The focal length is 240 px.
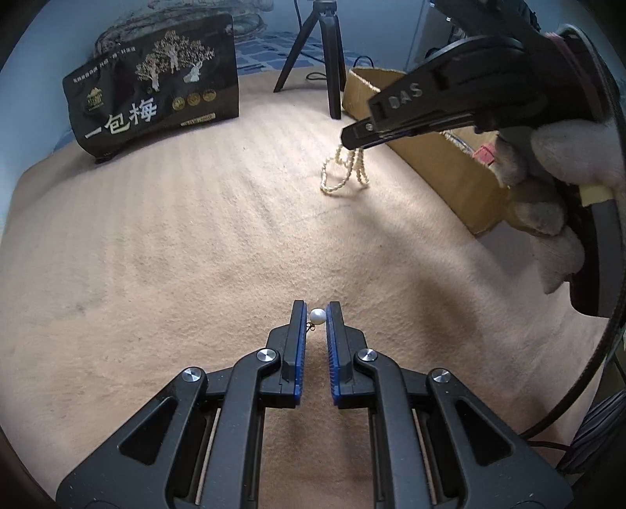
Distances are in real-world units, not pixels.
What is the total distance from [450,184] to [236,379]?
0.223 m

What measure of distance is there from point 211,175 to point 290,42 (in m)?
0.955

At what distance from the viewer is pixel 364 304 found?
0.493 ft

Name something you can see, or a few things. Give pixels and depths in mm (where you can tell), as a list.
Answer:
- white pearl earring (318,315): 122 mm
- necklace (344,170)

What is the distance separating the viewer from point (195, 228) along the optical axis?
171 mm

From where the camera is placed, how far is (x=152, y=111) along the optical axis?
0.210 m

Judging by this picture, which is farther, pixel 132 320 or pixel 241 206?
pixel 241 206

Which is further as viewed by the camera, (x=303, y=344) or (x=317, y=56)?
(x=317, y=56)

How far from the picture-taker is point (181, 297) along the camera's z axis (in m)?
0.140

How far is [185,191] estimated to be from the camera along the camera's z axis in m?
0.192

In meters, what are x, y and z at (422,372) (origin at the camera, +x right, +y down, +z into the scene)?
(0.069, 0.079, 0.126)

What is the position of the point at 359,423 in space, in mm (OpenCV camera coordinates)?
(26, 100, 109)

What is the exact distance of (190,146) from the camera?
0.233 m

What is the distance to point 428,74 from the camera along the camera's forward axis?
0.203 ft

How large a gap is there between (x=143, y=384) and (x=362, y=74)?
40.6 centimetres

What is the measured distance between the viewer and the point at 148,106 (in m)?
0.204

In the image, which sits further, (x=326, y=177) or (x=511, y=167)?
(x=326, y=177)

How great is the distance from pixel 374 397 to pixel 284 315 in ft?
0.284
